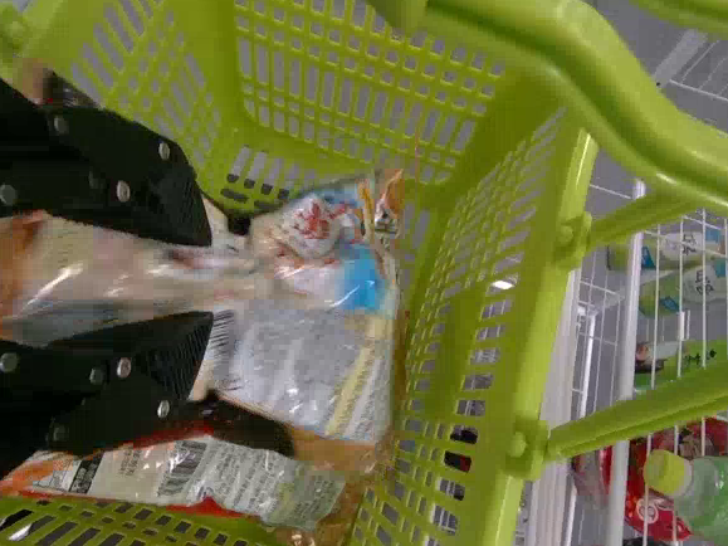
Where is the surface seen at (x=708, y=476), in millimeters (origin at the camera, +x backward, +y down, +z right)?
(-354, 151, 255)

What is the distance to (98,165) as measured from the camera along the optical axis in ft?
0.399

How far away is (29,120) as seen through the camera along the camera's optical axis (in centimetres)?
10.8

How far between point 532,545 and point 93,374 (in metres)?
0.693

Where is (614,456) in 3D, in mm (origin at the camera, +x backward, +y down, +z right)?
(-398, 152, 206)

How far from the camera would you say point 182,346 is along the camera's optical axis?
0.149m

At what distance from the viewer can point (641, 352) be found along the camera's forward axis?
0.682 m

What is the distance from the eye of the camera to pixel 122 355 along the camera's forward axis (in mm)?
130

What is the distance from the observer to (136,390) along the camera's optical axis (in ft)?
0.440

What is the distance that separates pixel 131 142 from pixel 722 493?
432 mm

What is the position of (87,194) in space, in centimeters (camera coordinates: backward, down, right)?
(-12.0, -1.9, -6.6)

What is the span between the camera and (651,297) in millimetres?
734

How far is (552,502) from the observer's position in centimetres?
66.3

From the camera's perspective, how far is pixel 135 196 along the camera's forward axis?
13.5 cm
